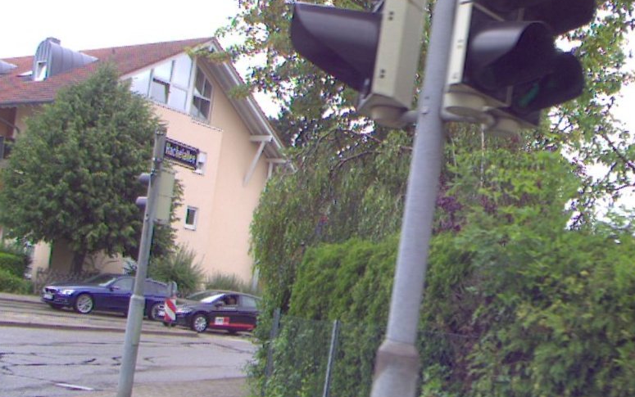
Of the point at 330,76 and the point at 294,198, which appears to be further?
the point at 294,198

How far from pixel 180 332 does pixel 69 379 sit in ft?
35.1

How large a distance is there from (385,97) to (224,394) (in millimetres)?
9370

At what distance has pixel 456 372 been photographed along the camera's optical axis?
5.59m

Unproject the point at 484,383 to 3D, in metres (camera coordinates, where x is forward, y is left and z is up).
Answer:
(4.58, -0.97, -1.04)

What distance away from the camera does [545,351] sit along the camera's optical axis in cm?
412

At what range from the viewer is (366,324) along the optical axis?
683 centimetres

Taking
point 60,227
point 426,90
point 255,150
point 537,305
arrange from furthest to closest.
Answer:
point 255,150 > point 60,227 > point 537,305 > point 426,90

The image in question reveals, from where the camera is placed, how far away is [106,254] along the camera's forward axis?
39.6 meters

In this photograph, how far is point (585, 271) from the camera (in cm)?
408

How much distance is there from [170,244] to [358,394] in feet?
94.2

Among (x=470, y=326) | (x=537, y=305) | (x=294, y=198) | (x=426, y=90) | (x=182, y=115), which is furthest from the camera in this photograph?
(x=182, y=115)

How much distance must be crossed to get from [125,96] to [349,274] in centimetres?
2942

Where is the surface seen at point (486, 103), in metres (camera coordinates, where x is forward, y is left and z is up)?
(2.78, -0.58, 0.31)

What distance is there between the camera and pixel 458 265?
556 centimetres

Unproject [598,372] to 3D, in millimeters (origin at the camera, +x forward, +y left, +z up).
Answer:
(3893, -1426, -834)

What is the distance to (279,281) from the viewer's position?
11.2 m

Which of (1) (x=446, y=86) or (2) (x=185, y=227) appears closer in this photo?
(1) (x=446, y=86)

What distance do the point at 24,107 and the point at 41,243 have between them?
21.5 ft

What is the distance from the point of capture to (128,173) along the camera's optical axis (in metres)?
34.6

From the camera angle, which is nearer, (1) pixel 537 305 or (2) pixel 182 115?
(1) pixel 537 305

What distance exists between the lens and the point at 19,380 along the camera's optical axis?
1175cm

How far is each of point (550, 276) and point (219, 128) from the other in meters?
40.4
